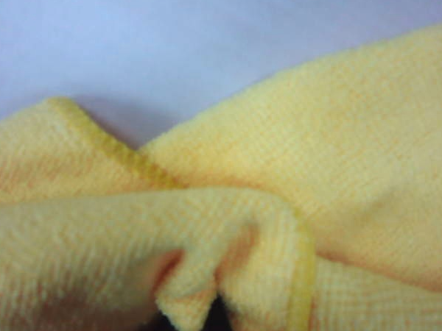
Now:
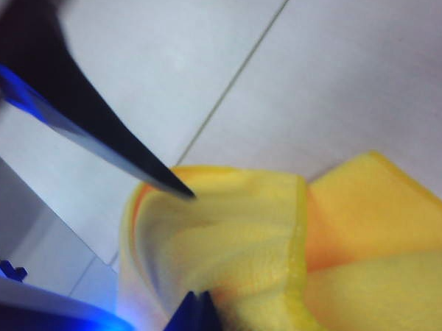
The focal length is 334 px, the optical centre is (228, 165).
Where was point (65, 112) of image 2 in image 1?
moved
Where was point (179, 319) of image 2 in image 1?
on the gripper
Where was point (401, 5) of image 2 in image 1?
out of view
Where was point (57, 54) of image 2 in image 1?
moved
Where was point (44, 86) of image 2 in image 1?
moved
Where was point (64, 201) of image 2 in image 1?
out of view
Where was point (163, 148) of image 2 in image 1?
out of view
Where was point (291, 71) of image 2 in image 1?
out of view
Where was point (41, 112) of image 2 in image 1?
out of view
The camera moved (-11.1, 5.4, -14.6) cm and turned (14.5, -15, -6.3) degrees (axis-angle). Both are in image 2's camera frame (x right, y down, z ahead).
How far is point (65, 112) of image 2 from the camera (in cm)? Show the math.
In image 1: it moved, so can't triangulate
Estimated depth ≈ 11.2 cm
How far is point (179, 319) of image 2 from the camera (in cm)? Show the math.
In image 1: it moves with the camera, so can't triangulate
Estimated depth ≈ 8.3 cm
